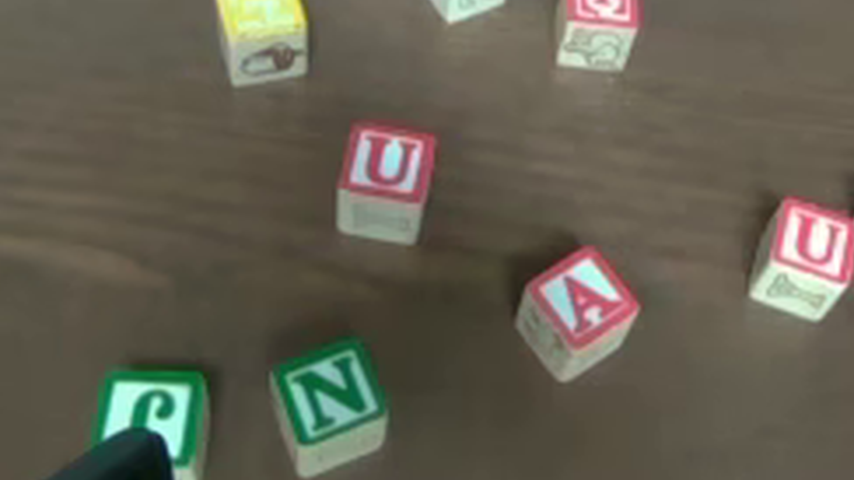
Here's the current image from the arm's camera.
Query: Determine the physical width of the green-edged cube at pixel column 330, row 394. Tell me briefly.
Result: Approximately 32mm.
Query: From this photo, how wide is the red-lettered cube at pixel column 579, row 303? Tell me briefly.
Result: About 39mm, judging by the image.
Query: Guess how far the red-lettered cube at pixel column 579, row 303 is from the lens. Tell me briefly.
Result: Approximately 393mm.
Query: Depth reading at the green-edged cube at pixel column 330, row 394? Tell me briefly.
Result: Looks like 359mm.
